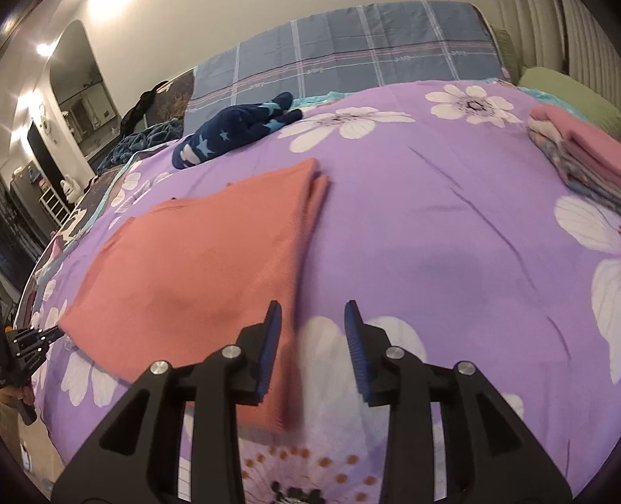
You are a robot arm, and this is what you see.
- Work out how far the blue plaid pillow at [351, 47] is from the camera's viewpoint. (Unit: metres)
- About 0.715 meters.
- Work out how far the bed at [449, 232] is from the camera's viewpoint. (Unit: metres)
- About 0.150 meters.
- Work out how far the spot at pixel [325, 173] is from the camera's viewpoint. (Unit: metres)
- About 0.255 meters.
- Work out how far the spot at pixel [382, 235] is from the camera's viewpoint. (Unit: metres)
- About 0.173 meters.
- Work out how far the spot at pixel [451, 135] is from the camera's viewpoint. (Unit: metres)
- About 0.255 meters.
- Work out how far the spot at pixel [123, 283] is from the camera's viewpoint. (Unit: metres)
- About 0.246 meters.
